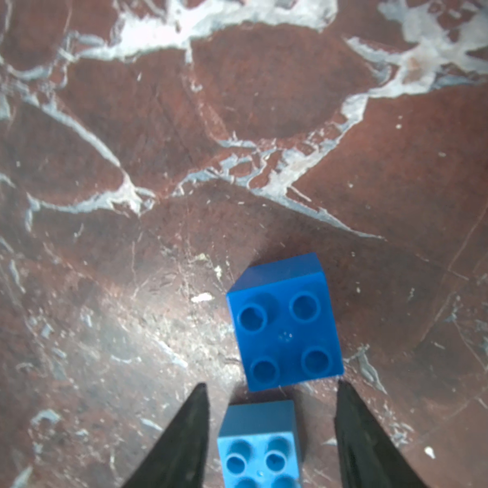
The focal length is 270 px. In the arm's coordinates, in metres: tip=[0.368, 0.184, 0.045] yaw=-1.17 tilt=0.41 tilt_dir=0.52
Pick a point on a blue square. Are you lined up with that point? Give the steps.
Blue square: at (279, 295)
Going straight down, the gripper lands at: (276, 352)
Gap right in the image ≈ 0.002 m
Gap up in the image ≈ 0.035 m
Image right, in the arm's axes = (cos(yaw), sin(yaw)) = (cos(-1.17), sin(-1.17)) = (0.390, -0.921)
Image up, in the arm's axes = (-sin(yaw), cos(yaw)) = (0.921, 0.390)
Move = gap right * image right + gap up * image up = 0.002 * (0.390, -0.921) + 0.035 * (0.921, 0.390) = (0.033, 0.012) m
Goal = tip + move = (0.368, 0.184) + (0.033, 0.012) = (0.401, 0.196) m
Distance to move = sqrt(0.033^2 + 0.012^2) = 0.035 m
Lined up (within 0.02 m)? 0.035 >= 0.02, so no
